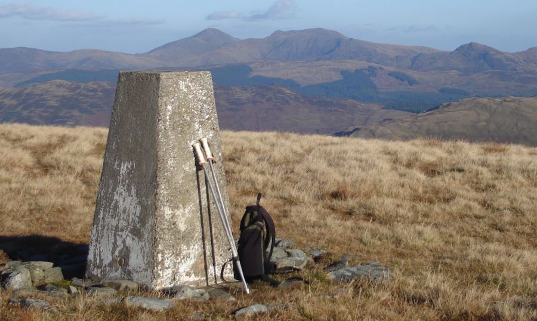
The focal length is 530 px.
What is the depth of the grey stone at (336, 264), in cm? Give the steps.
Endpoints: (325, 270), (347, 257)
Actual size ≈ 29.6 cm
Size in the image = √((347 − 325)² + (270 − 257)²) = 26 px
Depth = focal length × actual size ÷ size in the image = 530 × 29.6 ÷ 26 = 603.4 cm
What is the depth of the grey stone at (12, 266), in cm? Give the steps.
Endpoints: (0, 269), (21, 261)
Actual size ≈ 26.5 cm
Size in the image = √((21 − 0)² + (269 − 261)²) = 22 px
Depth = focal length × actual size ÷ size in the image = 530 × 26.5 ÷ 22 = 638.4 cm
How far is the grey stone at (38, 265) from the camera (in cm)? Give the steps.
Endpoints: (22, 263), (53, 265)
Actual size ≈ 35.2 cm
Size in the image = √((53 − 22)² + (265 − 263)²) = 31 px
Depth = focal length × actual size ÷ size in the image = 530 × 35.2 ÷ 31 = 601.8 cm
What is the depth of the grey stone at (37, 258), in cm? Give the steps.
Endpoints: (28, 257), (48, 257)
Actual size ≈ 25.5 cm
Size in the image = 48 − 28 = 20 px
Depth = focal length × actual size ÷ size in the image = 530 × 25.5 ÷ 20 = 675.8 cm
